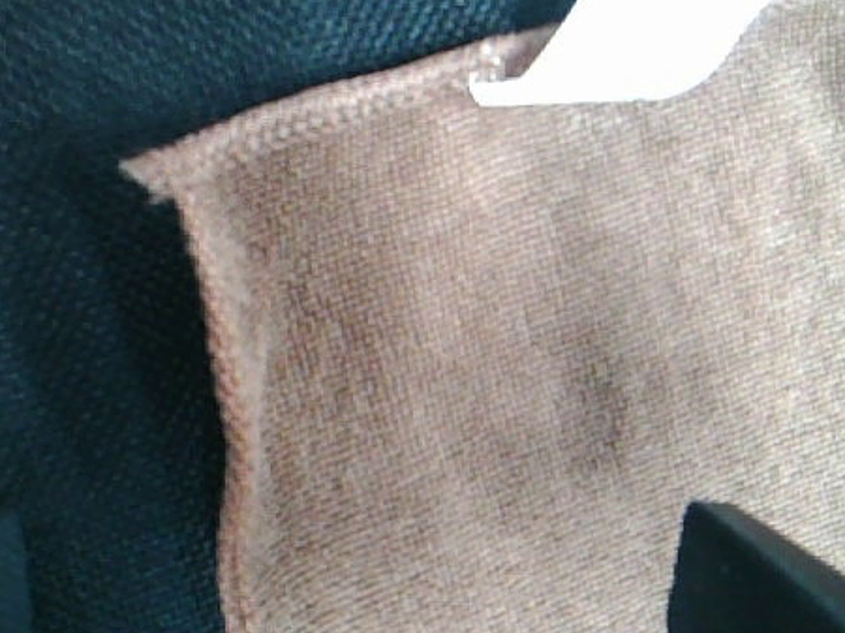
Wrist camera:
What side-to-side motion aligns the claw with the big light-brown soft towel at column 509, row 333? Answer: Right 24 mm.
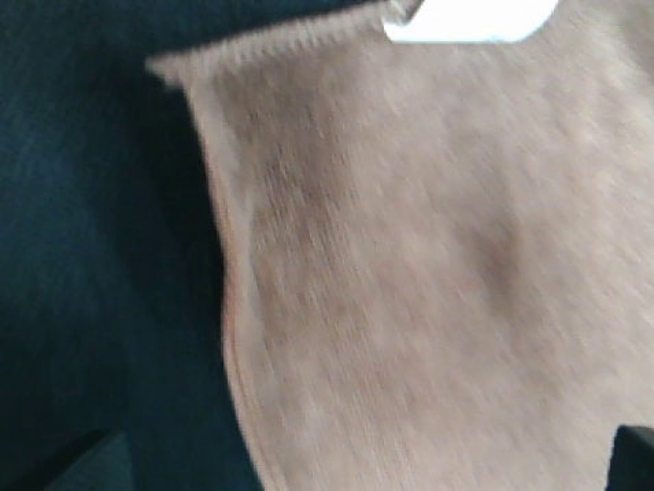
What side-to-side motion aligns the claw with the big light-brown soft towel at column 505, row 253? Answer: Right 33 mm.
